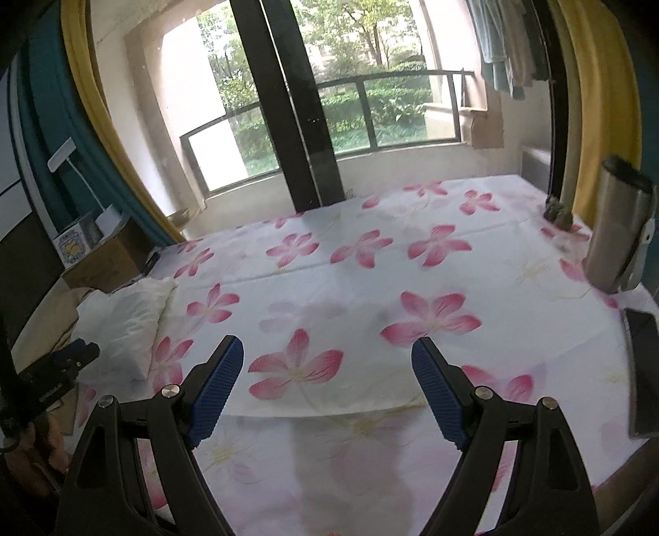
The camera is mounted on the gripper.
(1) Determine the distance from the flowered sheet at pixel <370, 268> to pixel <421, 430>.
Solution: The distance of the flowered sheet at pixel <370, 268> from pixel <421, 430> is about 0.225 m.
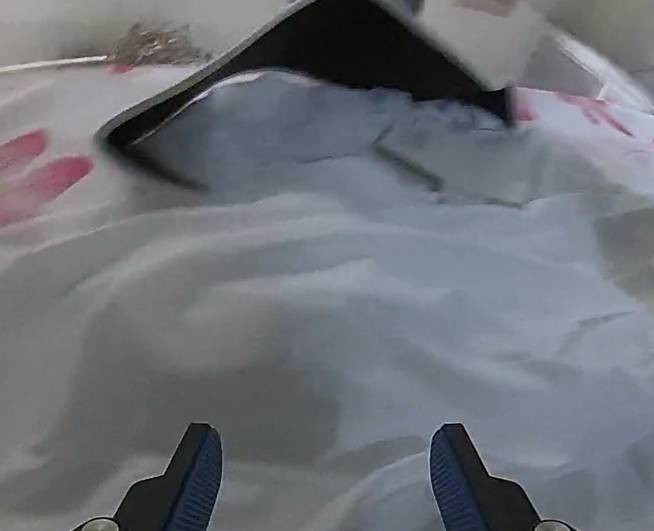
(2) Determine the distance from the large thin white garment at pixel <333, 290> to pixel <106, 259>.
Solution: The distance of the large thin white garment at pixel <333, 290> from pixel <106, 259> is about 0.097 m.
